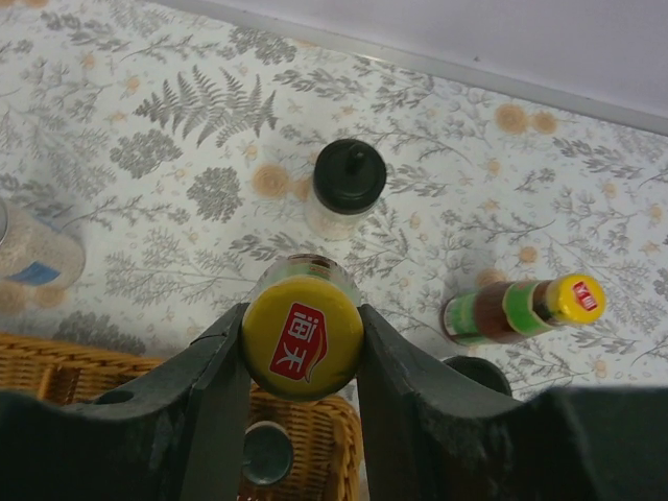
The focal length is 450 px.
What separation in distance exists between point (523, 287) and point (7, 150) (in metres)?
0.518

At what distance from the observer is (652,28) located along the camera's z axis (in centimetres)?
46.3

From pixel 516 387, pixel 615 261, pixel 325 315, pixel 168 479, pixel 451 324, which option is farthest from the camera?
pixel 615 261

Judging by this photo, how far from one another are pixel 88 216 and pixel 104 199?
2.4cm

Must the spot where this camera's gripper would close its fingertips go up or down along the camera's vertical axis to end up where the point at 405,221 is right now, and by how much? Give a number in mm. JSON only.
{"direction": "up", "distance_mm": 51}

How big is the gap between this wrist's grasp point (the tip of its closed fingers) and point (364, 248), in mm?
337

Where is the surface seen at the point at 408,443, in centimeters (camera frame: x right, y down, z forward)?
(1.1, 2.8, 6.6)

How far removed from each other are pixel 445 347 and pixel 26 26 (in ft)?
1.919

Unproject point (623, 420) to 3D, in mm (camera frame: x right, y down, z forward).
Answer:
(21, 12, 33)

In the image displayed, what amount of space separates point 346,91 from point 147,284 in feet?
1.008

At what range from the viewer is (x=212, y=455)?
0.079 metres

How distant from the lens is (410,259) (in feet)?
1.596

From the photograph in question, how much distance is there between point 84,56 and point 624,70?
607mm

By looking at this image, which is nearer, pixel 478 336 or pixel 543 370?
pixel 478 336

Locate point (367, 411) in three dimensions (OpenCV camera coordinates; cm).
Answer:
(0.8, 3.9, 10.9)

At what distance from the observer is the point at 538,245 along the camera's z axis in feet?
1.670

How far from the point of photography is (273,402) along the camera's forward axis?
1.373 feet

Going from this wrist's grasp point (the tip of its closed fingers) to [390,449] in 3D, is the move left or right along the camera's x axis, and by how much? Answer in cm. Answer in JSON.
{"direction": "right", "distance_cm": 2.0}

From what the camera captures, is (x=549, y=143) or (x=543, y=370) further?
(x=549, y=143)

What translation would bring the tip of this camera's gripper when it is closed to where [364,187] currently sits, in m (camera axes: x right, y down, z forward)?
(0.035, -0.072, 0.229)

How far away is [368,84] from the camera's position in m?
0.529

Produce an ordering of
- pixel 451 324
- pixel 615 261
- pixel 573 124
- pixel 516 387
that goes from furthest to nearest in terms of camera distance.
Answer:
pixel 573 124
pixel 615 261
pixel 516 387
pixel 451 324

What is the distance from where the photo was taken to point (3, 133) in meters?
0.460

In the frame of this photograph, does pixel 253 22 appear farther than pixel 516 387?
Yes

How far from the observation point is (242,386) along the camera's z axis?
113 mm

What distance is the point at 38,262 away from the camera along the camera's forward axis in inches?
14.09

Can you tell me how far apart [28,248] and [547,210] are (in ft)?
1.687
